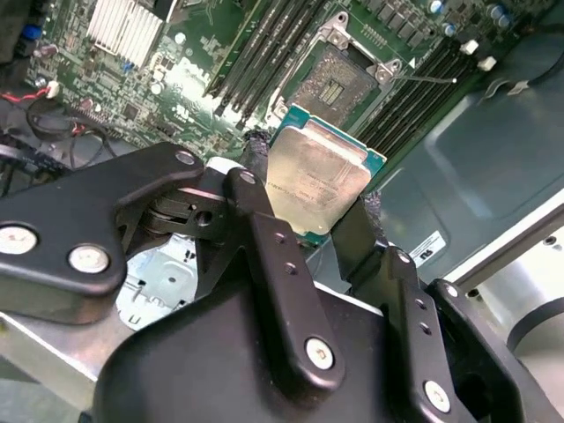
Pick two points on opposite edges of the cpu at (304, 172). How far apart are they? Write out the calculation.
Real size ≈ 4.2 cm
Edges: (269, 151), (353, 202)
Size in the image = √((353 - 269)² + (202 - 151)²) = 98 px
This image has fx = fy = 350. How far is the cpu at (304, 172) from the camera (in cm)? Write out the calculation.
Distance = focal length · real size / size in the image = 350 · 4.2 / 98 = 15.0 cm
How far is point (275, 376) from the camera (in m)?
0.06
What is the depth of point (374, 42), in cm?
26.5
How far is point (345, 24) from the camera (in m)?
0.26
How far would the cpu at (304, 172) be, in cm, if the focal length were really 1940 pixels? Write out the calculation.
Distance = focal length · real size / size in the image = 1940 · 4.2 / 98 = 83.1 cm
